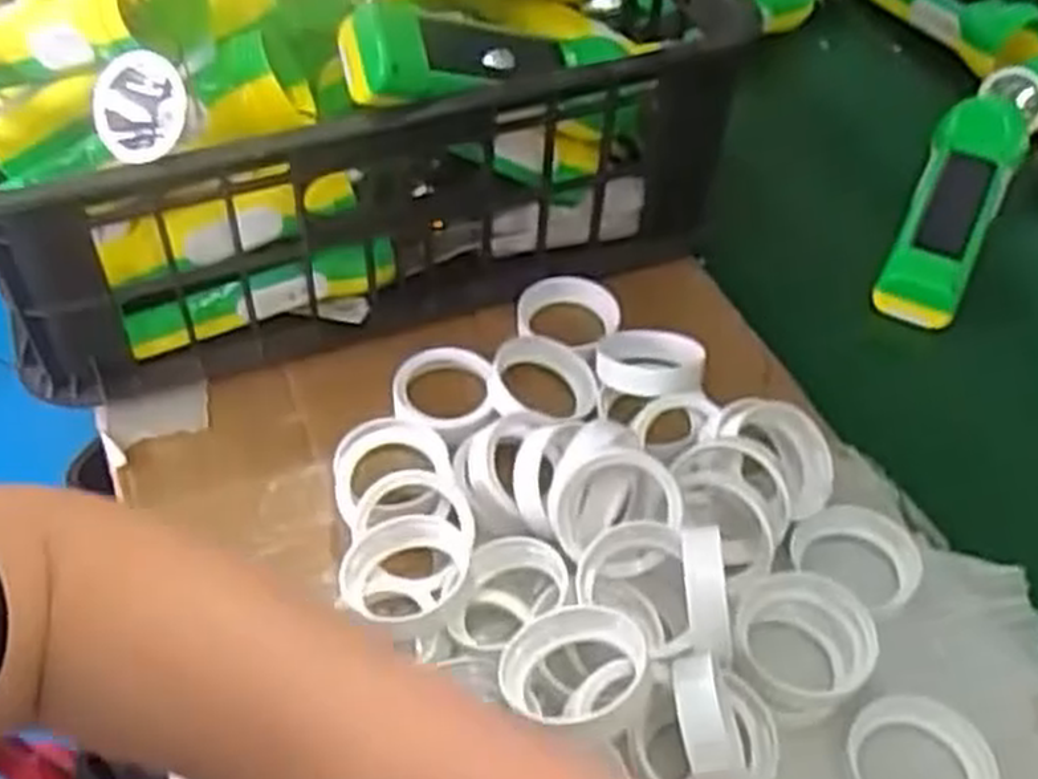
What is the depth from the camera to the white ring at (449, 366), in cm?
52.2
